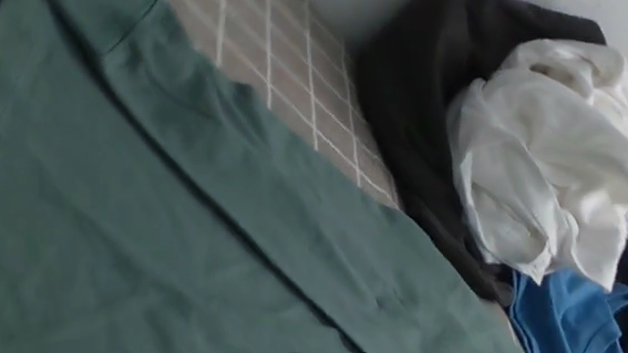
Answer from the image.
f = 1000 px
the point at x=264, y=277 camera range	49.9 cm
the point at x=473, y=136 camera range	74.4 cm
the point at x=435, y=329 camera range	62.2 cm
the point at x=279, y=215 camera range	53.9 cm
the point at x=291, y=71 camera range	70.5 cm
